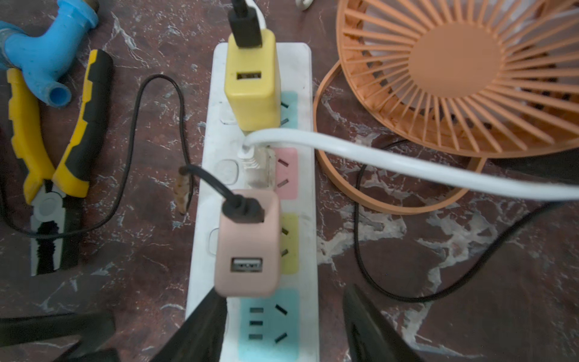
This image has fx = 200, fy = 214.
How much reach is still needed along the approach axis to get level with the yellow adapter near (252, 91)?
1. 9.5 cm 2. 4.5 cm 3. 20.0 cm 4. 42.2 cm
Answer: 2
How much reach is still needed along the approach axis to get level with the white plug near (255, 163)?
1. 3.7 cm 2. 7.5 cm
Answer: 1
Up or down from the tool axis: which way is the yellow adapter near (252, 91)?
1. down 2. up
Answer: 2
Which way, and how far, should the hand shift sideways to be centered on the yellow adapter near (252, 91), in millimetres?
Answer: left: 17 mm
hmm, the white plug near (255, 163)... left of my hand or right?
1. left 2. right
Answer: 1
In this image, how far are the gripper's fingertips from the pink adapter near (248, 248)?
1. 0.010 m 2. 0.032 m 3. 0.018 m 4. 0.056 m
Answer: 2
